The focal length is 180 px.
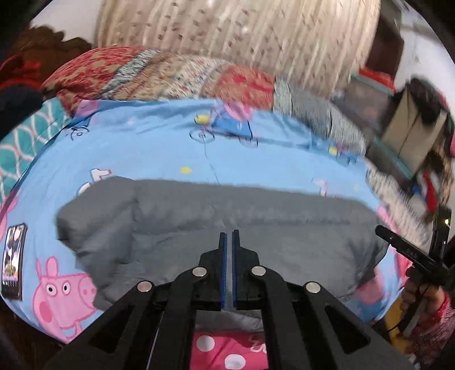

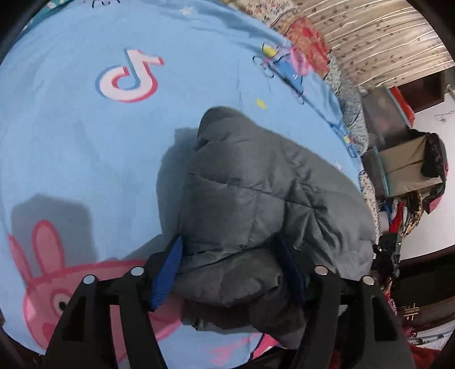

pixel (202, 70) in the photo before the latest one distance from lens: 59.0 cm.
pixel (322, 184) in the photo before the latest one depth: 48.7 cm.
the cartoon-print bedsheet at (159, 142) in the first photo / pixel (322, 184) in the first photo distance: 49.9 cm.
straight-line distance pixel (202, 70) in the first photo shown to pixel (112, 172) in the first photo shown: 54.9 cm.
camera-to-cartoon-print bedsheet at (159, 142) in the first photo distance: 44.5 cm.
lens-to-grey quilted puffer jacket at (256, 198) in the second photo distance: 10.5 cm.
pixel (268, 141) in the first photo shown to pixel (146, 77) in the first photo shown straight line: 56.8 cm.
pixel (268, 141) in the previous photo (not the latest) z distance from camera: 59.5 cm.
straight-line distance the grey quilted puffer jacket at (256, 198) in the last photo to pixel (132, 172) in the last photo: 9.8 cm.
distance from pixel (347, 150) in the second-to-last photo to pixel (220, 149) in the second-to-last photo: 66.8 cm.
